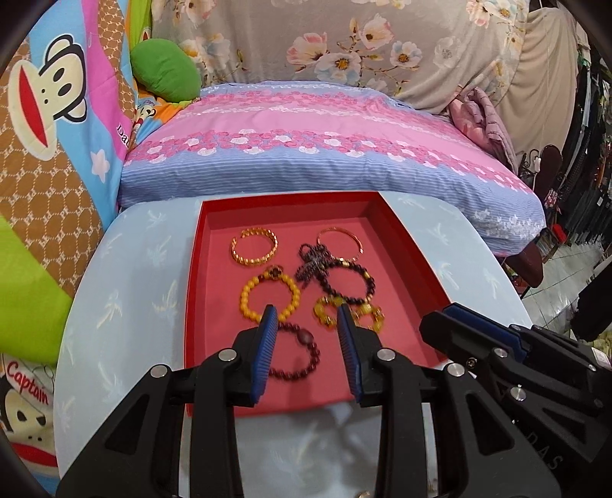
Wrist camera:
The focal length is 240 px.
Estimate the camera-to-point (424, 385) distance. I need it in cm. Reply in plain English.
From where the picture was taken, point (424, 385) is about 6.4 centimetres away.

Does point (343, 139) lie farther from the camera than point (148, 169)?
Yep.

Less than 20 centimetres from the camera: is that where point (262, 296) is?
Nope.

